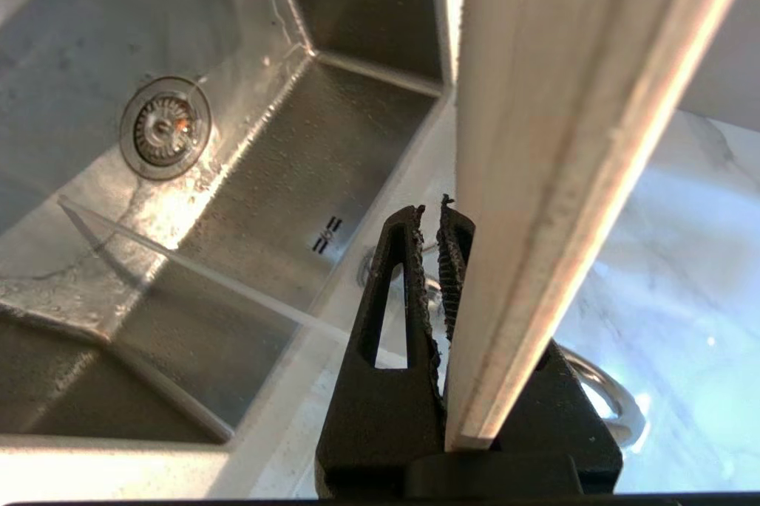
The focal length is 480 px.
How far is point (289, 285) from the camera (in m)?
0.529
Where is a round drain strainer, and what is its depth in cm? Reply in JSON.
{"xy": [165, 120], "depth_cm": 49.1}
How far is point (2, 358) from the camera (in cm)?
41.4
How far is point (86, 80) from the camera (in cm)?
40.4
